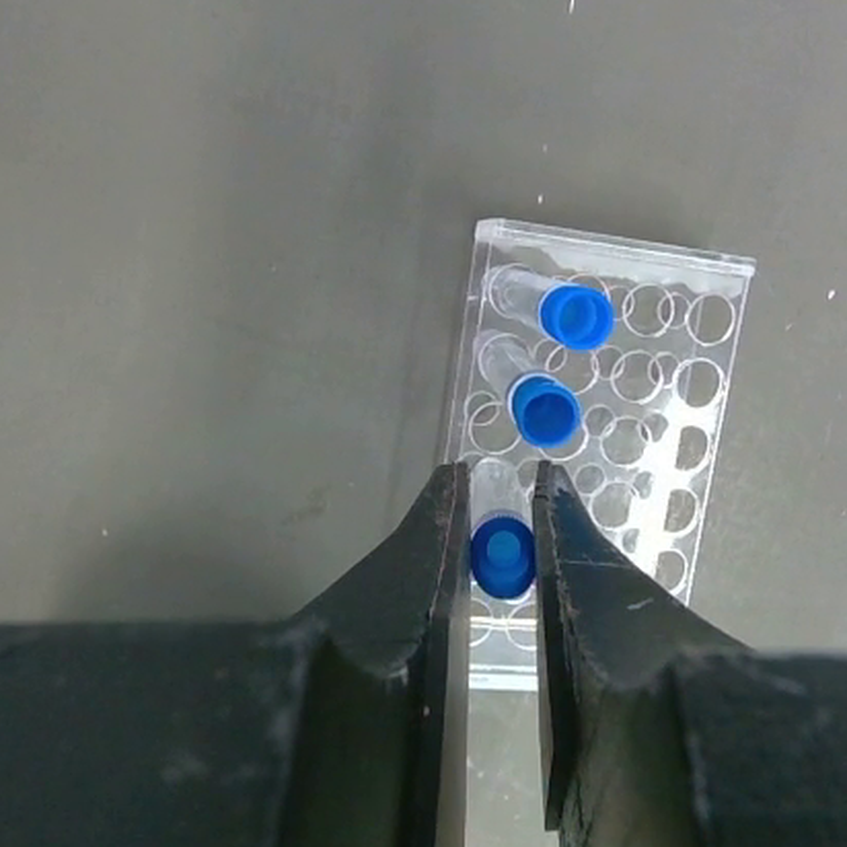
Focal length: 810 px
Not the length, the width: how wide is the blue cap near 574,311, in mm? 16 millimeters
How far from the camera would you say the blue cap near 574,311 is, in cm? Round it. 17 centimeters
